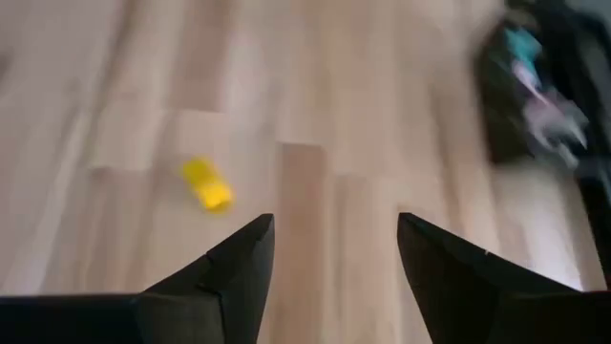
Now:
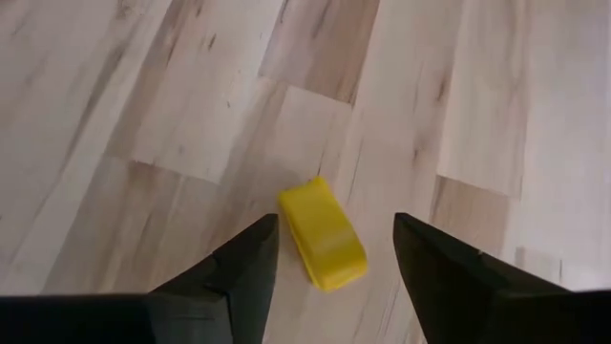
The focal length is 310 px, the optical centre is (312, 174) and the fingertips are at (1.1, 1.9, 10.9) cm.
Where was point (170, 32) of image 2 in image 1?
[102, 94]
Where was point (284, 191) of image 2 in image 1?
[180, 165]
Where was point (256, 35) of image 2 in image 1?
[155, 85]
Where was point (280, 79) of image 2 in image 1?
[175, 108]
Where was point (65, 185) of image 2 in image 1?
[55, 190]
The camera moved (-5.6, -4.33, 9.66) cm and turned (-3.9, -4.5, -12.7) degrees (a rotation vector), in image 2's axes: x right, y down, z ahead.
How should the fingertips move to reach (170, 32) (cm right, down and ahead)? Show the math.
Match in image 1: (102, 94)
Lens distortion: small, but the point shifts too little to triangulate reliably
Estimated depth ≈ 12.8 cm
Right of the camera = (x - centre x) * depth / focal length = (170 - 312) * 12.8 / 310 = -5.9 cm
Down from the camera = (y - centre y) * depth / focal length = (32 - 174) * 12.8 / 310 = -5.9 cm
Offset = (right, down, depth) - fingertips = (-5.9, -5.9, 12.8) - (1.1, 1.9, 10.9) = (-7.0, -7.8, 1.9) cm
If I closed now, would that point be between the fingertips? no
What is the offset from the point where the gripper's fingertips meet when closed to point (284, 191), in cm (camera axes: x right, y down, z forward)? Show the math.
Match in image 1: (180, 165)
Lens distortion: small
Without the rotation = (180, 165) rotated by (3.9, 4.5, 12.7) degrees = (214, 119)
Parallax in y = 119 - 191 = -72 px
Pixels from centre = 119 - 174 = -55 px
Depth = (focal length * move down - pixels from centre * move ahead) / parallax = (310 * (-4.33) - (-55) * 9.66) / (-72) = (-1342.3 - (-531.3)) / (-72) = -811 / (-72) = 11.3 cm
Right of the camera = (x - centre x) * depth / focal length = (284 - 312) * 11.3 / 310 = -1.0 cm
Down from the camera = (y - centre y) * depth / focal length = (191 - 174) * 11.3 / 310 = 0.6 cm
Offset = (right, down, depth) - fingertips = (-1.0, 0.6, 11.3) - (1.1, 1.9, 10.9) = (-2.1, -1.3, 0.4) cm
If I closed now, would that point be between the fingertips? maybe
